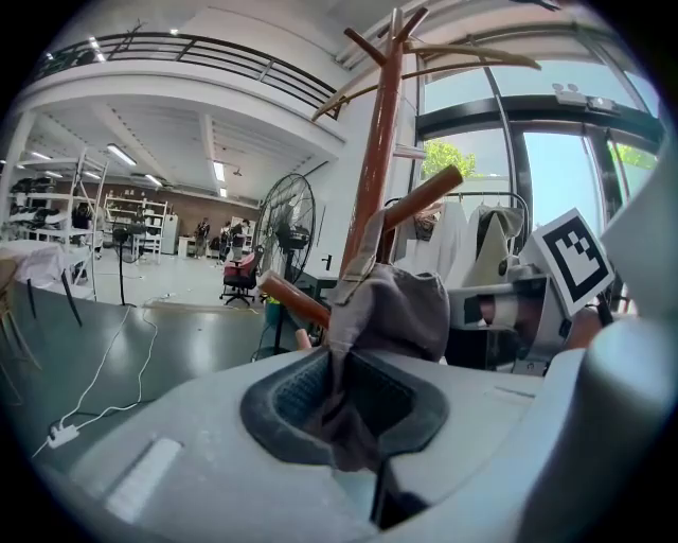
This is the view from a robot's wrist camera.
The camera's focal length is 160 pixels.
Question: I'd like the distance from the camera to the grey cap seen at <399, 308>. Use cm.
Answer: 10.6 centimetres

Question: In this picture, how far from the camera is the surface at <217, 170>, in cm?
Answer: 242.8 centimetres

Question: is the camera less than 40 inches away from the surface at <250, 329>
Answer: nope

